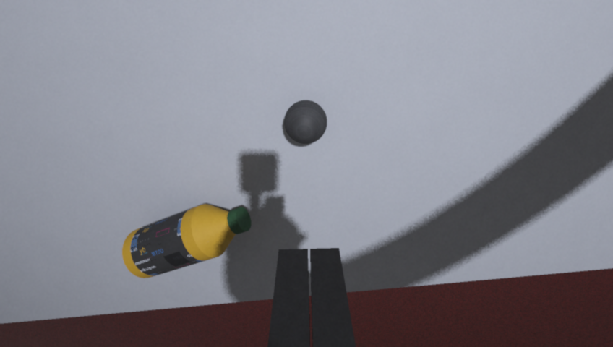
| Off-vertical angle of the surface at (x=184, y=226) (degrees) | 31 degrees |
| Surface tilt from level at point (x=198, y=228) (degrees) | 55 degrees |
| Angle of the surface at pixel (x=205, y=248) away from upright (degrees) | 57 degrees |
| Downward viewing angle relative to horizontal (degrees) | 56 degrees |
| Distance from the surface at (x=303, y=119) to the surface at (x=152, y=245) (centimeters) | 24.2 centimetres |
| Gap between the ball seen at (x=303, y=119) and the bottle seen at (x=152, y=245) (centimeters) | 11.4 centimetres |
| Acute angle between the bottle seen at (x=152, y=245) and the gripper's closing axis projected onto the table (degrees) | 25 degrees |
